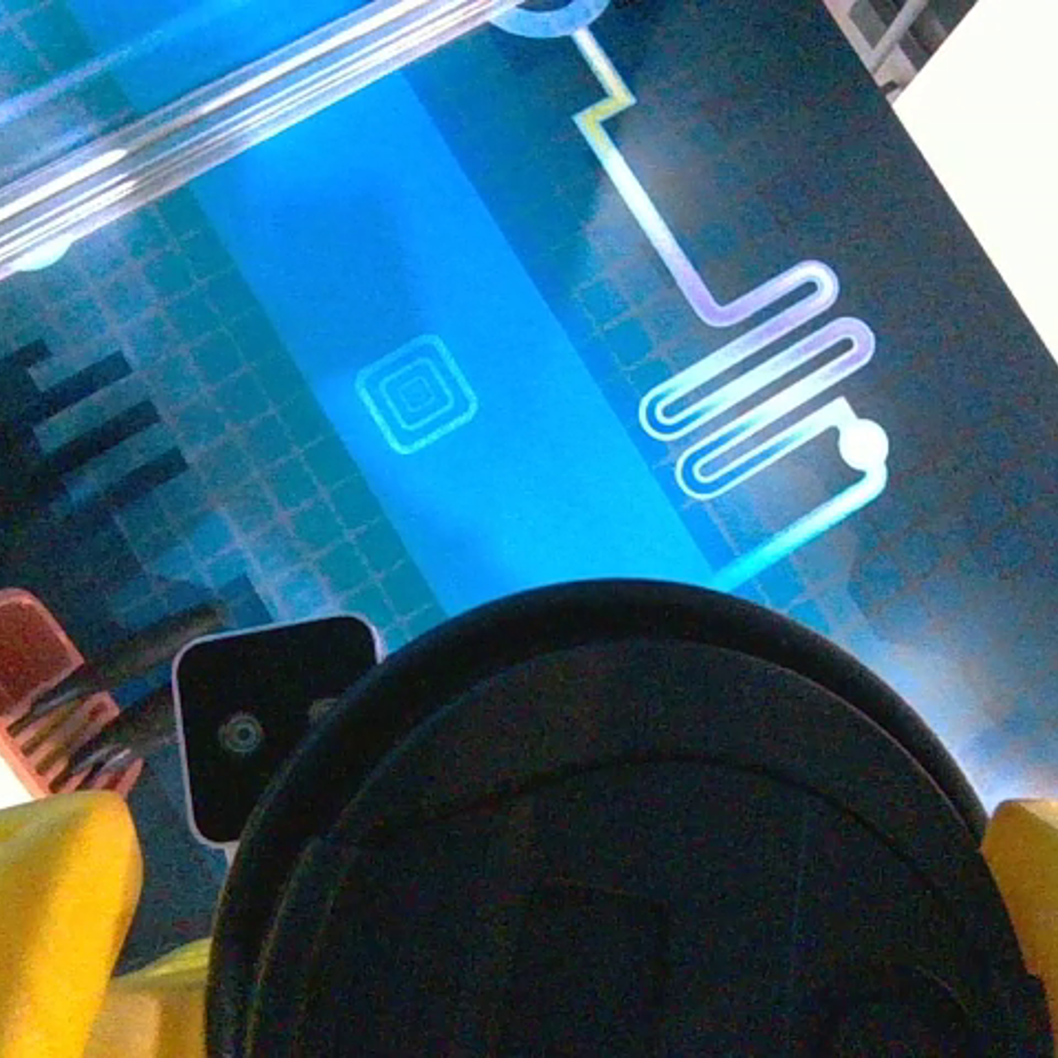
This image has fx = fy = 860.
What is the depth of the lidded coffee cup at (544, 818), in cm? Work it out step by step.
Real span ≈ 7.5 cm
Edges: (252, 818), (986, 818)
Apparent span = 986 - 252 = 734 px
Distance = focal length * real span / apparent span = 860 * 7.5 / 734 = 8.8 cm
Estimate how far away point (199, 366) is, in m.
0.64
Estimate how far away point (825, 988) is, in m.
0.08
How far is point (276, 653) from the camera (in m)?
0.18
